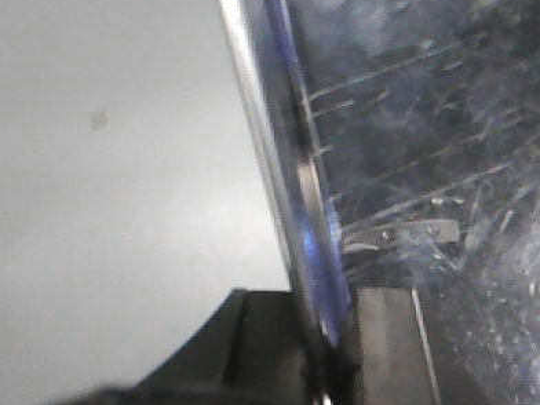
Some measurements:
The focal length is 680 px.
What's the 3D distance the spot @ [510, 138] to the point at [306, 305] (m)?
approx. 0.072m

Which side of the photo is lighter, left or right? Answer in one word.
Left

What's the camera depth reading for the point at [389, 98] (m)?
approx. 0.152m

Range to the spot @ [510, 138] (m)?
approx. 0.152m

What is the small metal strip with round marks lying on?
The strip is on a dark, scratched surface.

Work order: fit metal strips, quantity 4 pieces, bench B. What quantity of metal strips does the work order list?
4 pieces

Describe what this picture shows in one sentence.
A blurry close-up shows a plain pale grey area and a dark scratched surface with a small metal strip, separated by a shiny slanted edge, with dark blocky parts at the bottom.

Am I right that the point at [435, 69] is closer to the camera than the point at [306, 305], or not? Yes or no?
no

